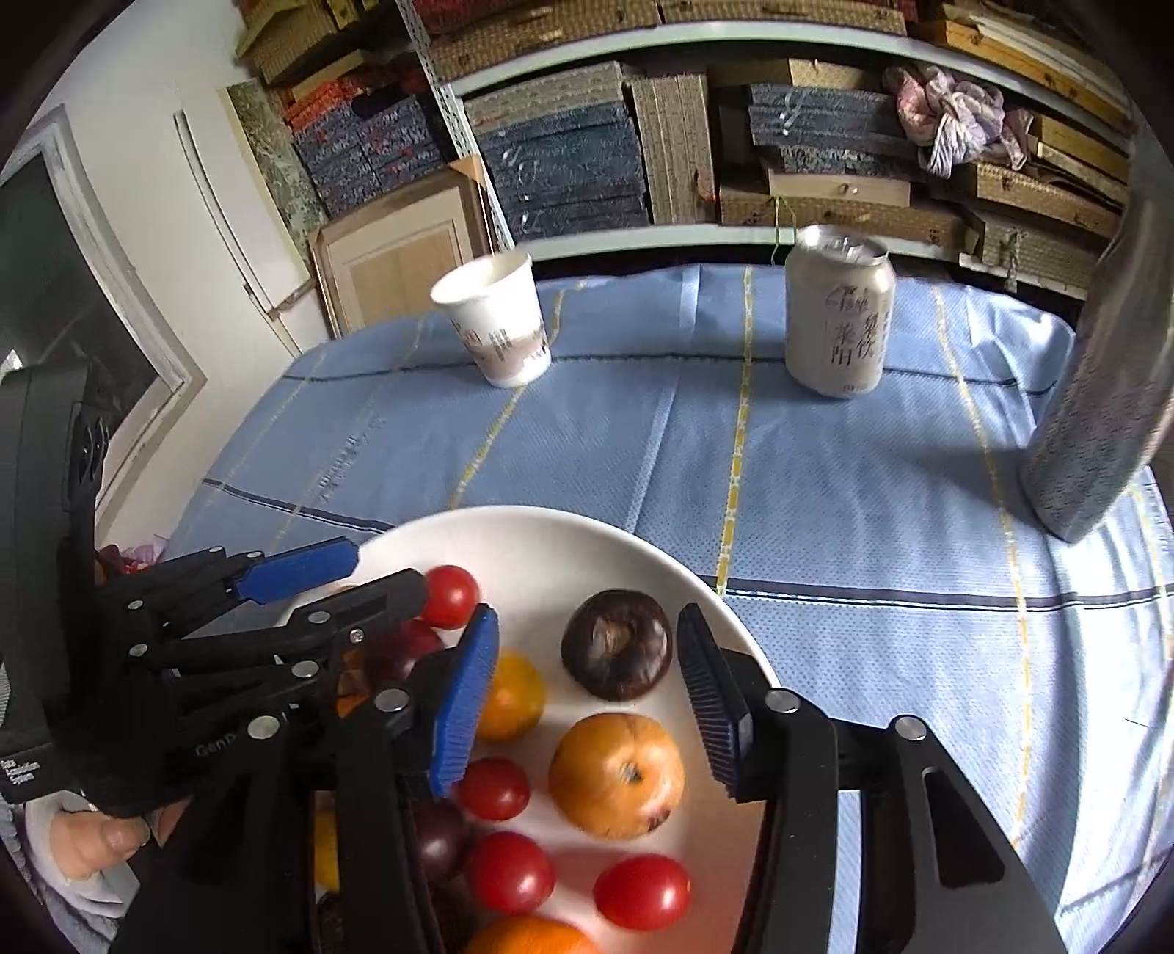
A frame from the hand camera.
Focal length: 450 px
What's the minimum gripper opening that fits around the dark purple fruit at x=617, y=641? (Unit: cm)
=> 4.1 cm
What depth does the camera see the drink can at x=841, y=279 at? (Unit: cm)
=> 18.2 cm
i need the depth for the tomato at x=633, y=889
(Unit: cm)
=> 9.9 cm
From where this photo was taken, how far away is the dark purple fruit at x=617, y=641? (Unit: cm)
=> 15.7 cm
